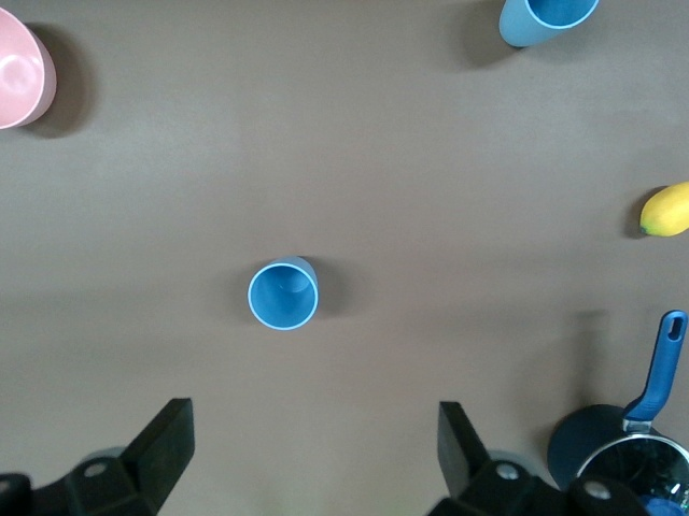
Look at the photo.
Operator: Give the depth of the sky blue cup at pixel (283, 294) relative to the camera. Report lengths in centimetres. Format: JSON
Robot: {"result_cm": 56.2}
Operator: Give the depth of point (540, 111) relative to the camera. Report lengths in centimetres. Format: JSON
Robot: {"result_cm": 53.1}
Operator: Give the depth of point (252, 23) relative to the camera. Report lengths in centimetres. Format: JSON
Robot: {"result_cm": 50.8}
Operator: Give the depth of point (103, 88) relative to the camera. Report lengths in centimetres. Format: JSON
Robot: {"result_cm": 52.1}
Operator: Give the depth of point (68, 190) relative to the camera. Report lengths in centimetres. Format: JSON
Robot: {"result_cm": 54.6}
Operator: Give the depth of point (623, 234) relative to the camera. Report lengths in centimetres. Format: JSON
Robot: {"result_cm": 56.4}
